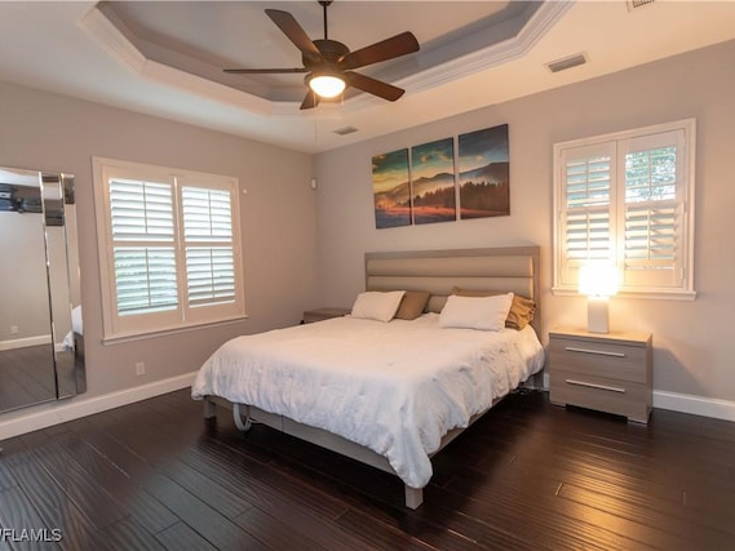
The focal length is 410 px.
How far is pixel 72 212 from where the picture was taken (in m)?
3.62

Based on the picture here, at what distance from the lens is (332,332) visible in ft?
12.0

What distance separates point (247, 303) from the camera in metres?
4.91

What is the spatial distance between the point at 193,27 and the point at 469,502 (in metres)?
3.76

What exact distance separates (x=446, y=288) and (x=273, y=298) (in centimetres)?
223

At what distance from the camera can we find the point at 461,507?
7.12 feet

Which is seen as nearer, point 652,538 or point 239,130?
point 652,538

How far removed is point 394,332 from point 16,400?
3.07 metres

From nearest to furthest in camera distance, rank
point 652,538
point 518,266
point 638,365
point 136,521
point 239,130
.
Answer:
point 652,538
point 136,521
point 638,365
point 518,266
point 239,130

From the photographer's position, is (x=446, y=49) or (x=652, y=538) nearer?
(x=652, y=538)

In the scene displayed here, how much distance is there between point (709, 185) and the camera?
2.93 meters

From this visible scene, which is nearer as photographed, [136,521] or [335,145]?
[136,521]

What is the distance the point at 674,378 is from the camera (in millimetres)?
3150

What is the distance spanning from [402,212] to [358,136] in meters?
1.08

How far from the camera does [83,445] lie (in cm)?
311

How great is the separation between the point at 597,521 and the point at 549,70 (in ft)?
10.4

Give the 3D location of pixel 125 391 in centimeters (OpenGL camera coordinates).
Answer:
(-226, -109, -394)

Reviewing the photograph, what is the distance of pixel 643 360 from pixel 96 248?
183 inches

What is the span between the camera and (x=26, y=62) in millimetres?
3031

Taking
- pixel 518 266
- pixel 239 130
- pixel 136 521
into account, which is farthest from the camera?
pixel 239 130

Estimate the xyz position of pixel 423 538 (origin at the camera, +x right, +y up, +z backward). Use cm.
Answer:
(27, -129, -198)

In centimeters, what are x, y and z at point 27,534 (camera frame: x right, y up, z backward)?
(-173, -133, -217)

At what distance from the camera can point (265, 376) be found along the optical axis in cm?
288
